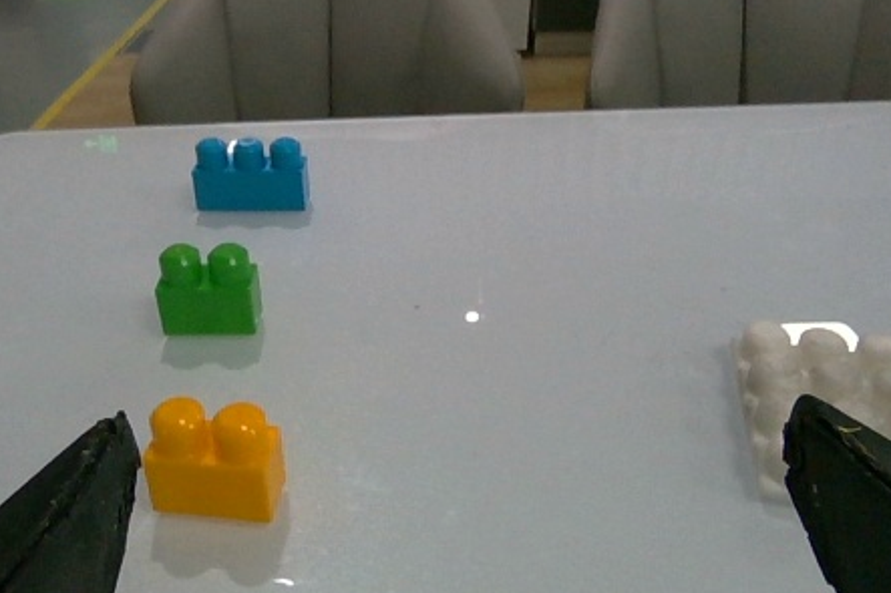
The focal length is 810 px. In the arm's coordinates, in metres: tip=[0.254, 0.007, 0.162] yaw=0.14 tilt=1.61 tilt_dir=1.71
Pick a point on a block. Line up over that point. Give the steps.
Block: at (212, 467)
Spot straight below the gripper: below the picture
Offset right in the picture ~ -0.078 m
Offset up in the picture ~ 0.217 m
Picture right, in the arm's axes = (cos(yaw), sin(yaw)) = (cos(0.14), sin(0.14)) = (0.990, 0.140)
Picture up, in the arm's axes = (-sin(yaw), cos(yaw)) = (-0.140, 0.990)
Move = offset right * picture right + offset up * picture up = -0.078 * (0.990, 0.140) + 0.217 * (-0.140, 0.990) = (-0.108, 0.204) m
Goal = tip + move = (0.254, 0.007) + (-0.108, 0.204) = (0.146, 0.211) m
Length of the move = sqrt((-0.108)**2 + 0.204**2) = 0.231 m
Lined up before moving (within 0.02 m)? 0.231 >= 0.02, so no
